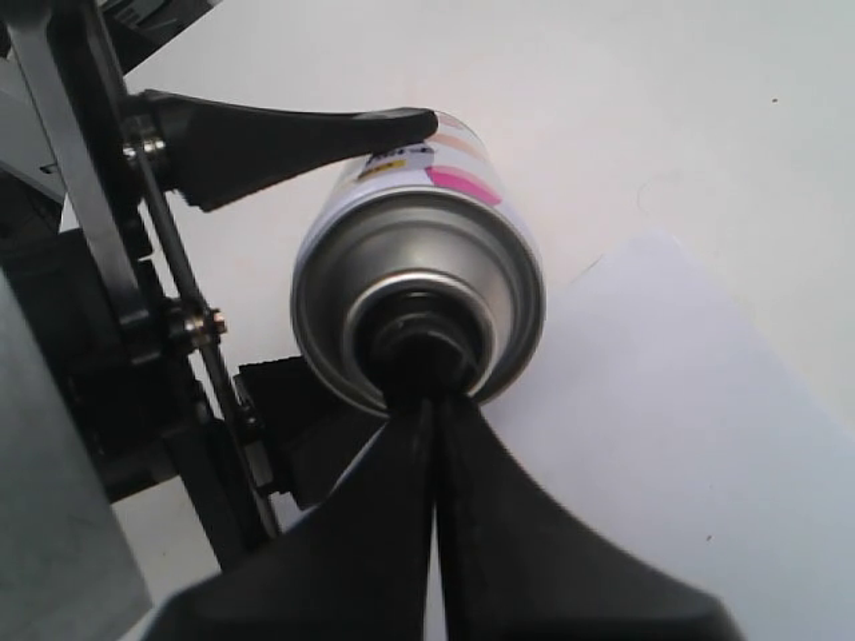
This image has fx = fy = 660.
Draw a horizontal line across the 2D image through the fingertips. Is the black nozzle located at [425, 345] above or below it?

In the 2D image, the black nozzle located at [425, 345] is above the fingertips.

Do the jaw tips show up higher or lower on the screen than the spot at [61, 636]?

The jaw tips are higher in the photo.

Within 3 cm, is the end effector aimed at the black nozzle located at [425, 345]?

Yes.

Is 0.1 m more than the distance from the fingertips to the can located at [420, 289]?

Yes.

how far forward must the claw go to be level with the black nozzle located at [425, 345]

1.7 cm or so.

